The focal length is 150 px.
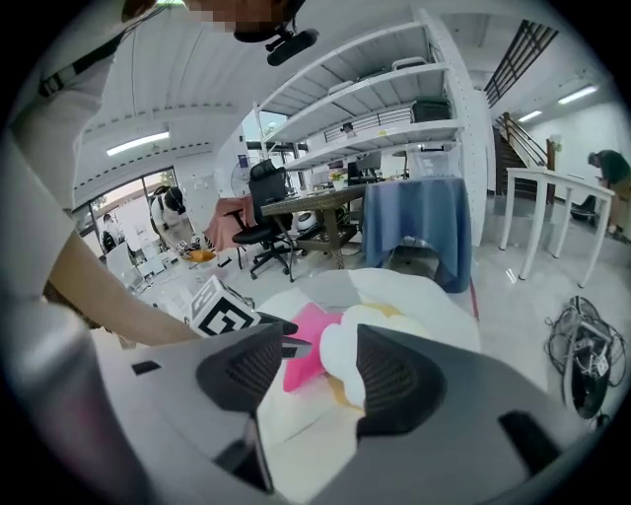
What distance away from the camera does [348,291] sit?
71.3cm

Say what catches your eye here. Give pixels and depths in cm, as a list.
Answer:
- pink star (313, 326): 45.6 cm

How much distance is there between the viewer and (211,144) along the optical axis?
3253mm

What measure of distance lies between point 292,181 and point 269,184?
4.84m

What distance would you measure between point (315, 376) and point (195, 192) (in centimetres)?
452.0

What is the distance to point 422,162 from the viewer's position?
0.88 metres

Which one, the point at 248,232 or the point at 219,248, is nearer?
the point at 248,232

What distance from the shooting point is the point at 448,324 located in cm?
36.7

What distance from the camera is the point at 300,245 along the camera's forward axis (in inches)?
43.23

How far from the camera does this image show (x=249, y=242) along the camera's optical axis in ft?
4.17

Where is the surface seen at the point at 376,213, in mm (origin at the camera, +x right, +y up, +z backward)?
(276, 182, -687)

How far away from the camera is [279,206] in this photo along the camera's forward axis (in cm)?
86.6

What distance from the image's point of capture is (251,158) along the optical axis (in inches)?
177.39

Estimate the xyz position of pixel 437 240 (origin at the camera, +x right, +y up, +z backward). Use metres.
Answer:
(0.467, 0.042, -0.499)

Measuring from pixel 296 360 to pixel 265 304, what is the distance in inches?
14.63

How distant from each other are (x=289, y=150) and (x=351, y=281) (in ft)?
22.77

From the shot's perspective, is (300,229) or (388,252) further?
(300,229)

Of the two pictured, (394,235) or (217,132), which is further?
(217,132)
